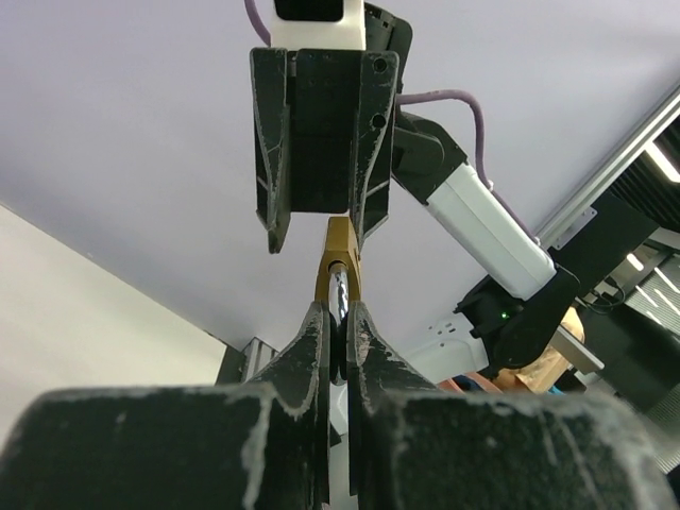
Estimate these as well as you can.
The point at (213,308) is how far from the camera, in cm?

76.9 centimetres

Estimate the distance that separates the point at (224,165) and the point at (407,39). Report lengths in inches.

17.4 inches

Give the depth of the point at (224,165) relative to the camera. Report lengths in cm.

68.5 centimetres

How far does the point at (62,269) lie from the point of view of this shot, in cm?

58.1 centimetres

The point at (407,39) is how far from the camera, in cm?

32.2 centimetres

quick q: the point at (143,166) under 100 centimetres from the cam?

Yep

